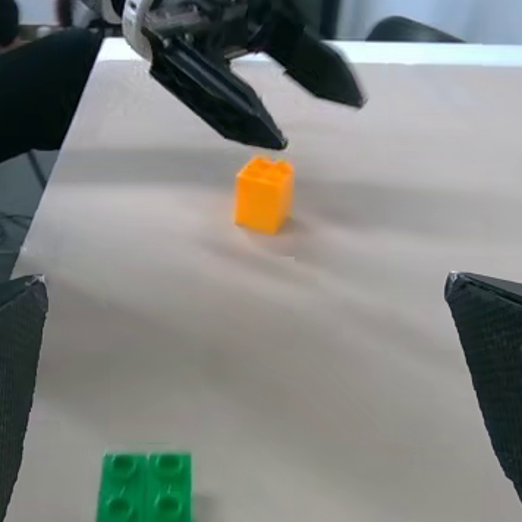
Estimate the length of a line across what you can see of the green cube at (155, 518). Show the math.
True size ≈ 2.9 cm
Opposite edges: (96, 518), (192, 518)
Apparent size = 192 - 96 = 96 px
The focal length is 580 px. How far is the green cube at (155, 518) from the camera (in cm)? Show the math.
Distance from the camera = focal length * true size / apparent size = 580 * 2.9 / 96 = 17.5 cm
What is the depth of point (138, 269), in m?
0.338
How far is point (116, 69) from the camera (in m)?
0.643
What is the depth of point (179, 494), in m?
0.176
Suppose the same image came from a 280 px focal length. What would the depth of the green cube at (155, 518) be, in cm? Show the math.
Distance from the camera = focal length * true size / apparent size = 280 * 2.9 / 96 = 8.5 cm
